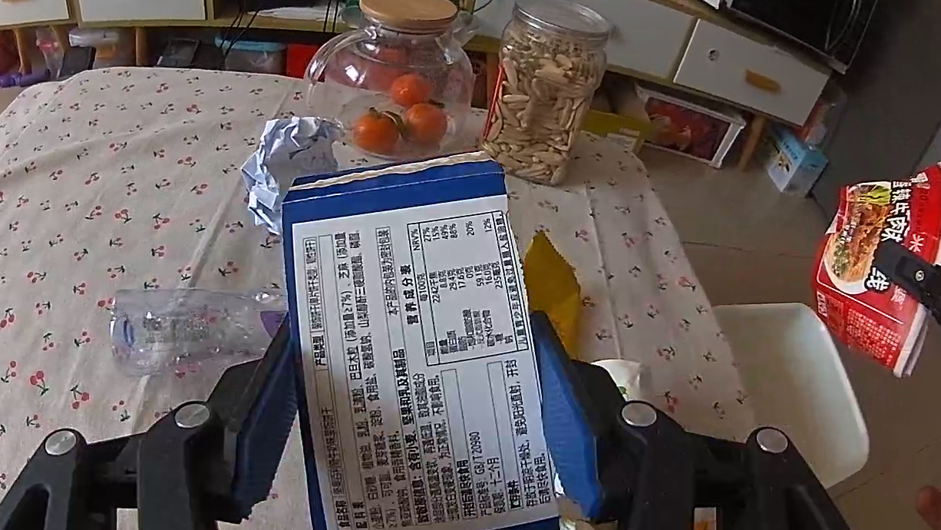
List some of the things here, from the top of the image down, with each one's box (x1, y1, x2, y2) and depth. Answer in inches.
- orange fruit: [388, 73, 432, 108]; 15.5 in
- orange fruit: [401, 103, 447, 147]; 16.5 in
- orange fruit: [351, 108, 400, 155]; 16.1 in
- crumpled paper ball: [241, 116, 343, 236]; 12.2 in
- yellow wrapper: [523, 232, 581, 359]; 12.3 in
- clear plastic bottle: [111, 289, 286, 376]; 10.2 in

